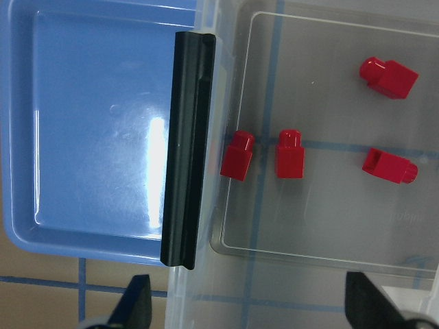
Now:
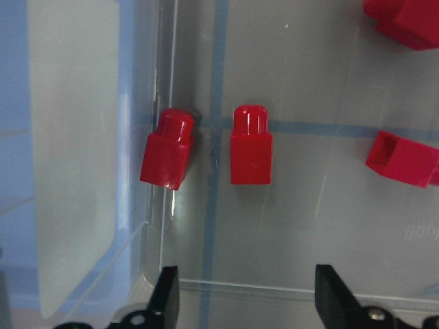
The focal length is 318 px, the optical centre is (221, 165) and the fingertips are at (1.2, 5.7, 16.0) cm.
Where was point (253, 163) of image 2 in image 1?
[292, 165]
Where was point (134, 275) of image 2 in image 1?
[207, 244]
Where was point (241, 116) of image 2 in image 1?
[284, 136]
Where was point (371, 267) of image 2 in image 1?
[368, 242]
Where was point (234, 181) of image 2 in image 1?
[280, 176]
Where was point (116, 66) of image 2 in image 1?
[221, 106]
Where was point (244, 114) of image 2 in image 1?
[286, 135]
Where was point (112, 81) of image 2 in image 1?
[220, 115]
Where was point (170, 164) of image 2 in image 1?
[240, 164]
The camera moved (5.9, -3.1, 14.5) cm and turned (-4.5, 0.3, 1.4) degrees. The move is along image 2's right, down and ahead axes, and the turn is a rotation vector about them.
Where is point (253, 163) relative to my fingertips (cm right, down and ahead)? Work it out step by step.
In image 1: (292, 165)
Lens distortion: small
Corrected for the turn = (292, 165) rotated by (4.5, -0.3, -1.4) degrees = (290, 138)
Disparity in x = 290 - 253 = 37 px
Pixels from centre = 290 - 221 = 69 px
Depth = (focal length · move right - pixels from centre · move ahead) / disparity = (318 · 5.9 - 69 · 14.5) / 37 = (1876.2 - 1000.5) / 37 = 875.7 / 37 = 23.7 cm
Right of the camera = (x - centre x) · depth / focal length = (253 - 221) · 23.7 / 318 = 2.4 cm
Down from the camera = (y - centre y) · depth / focal length = (163 - 165) · 23.7 / 318 = -0.1 cm
From the fingertips = (right, down, depth) - fingertips = (2.4, -0.1, 23.7) - (1.2, 5.7, 16.0) = (1.2, -5.8, 7.7) cm
Would closing now pinch that exact spot? no
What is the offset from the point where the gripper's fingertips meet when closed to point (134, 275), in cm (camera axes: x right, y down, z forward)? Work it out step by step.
In image 1: (207, 244)
Lens distortion: small
Corrected for the turn = (207, 244) rotated by (4.5, -0.3, -1.4) degrees = (207, 218)
Disparity in x = 207 - 134 = 73 px
Pixels from centre = 207 - 221 = -14 px
Depth = (focal length · move right - pixels from centre · move ahead) / disparity = (318 · 5.9 - (-14) · 14.5) / 73 = (1876.2 - (-203)) / 73 = 2079.2 / 73 = 28.5 cm
Right of the camera = (x - centre x) · depth / focal length = (134 - 221) · 28.5 / 318 = -7.8 cm
Down from the camera = (y - centre y) · depth / focal length = (275 - 165) · 28.5 / 318 = 9.9 cm
From the fingertips = (right, down, depth) - fingertips = (-7.8, 9.9, 28.5) - (1.2, 5.7, 16.0) = (-9.0, 4.2, 12.5) cm
Would closing now pinch that exact spot? no
